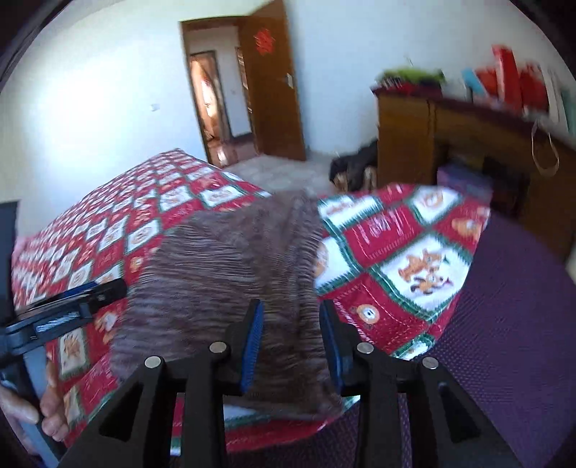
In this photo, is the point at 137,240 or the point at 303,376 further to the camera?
the point at 137,240

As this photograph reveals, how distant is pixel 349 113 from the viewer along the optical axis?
160.4 centimetres

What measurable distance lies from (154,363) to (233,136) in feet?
14.75

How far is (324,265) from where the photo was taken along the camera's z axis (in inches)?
8.89

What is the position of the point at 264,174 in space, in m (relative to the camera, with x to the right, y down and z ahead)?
(-0.278, -0.770, 2.221)

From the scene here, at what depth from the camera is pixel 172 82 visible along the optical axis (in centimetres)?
162.8

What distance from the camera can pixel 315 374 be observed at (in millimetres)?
120

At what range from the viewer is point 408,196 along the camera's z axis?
0.925 feet

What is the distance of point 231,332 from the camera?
0.273 feet

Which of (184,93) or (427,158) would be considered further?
(184,93)

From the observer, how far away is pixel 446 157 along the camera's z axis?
0.90m

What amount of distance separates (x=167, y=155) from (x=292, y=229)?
4.033 feet

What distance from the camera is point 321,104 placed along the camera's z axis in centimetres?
176.7

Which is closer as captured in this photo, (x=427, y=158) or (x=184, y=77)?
(x=427, y=158)

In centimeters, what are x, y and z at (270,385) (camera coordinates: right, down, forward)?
(-1.3, 8.9, 12.4)

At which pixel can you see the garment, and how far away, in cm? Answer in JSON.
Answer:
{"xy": [230, 266], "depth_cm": 20.5}

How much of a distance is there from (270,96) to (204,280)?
2592mm

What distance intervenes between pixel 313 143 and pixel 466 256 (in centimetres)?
226.3
